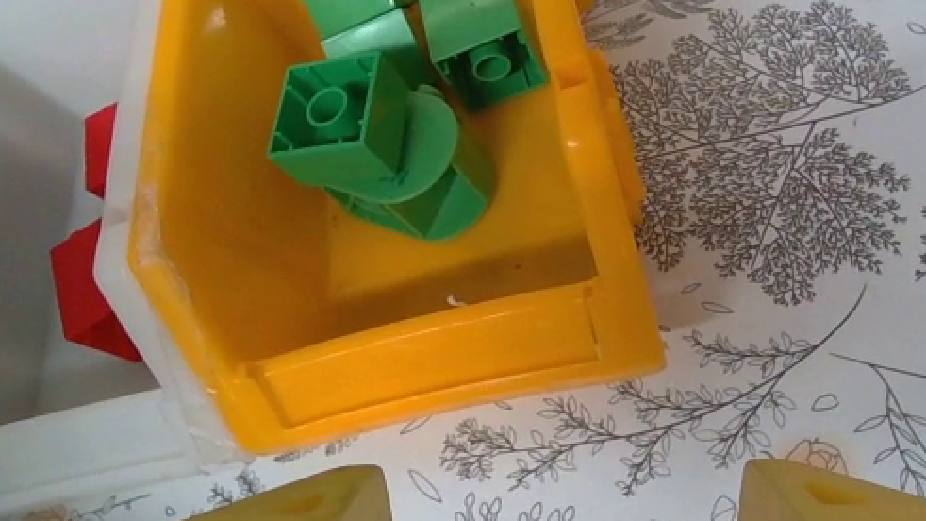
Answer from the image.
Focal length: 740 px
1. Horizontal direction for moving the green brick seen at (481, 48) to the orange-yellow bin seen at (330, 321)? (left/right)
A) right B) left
B) left
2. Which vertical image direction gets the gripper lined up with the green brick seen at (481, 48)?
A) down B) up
B) up
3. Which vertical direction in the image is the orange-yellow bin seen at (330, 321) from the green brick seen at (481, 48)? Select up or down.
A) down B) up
A) down
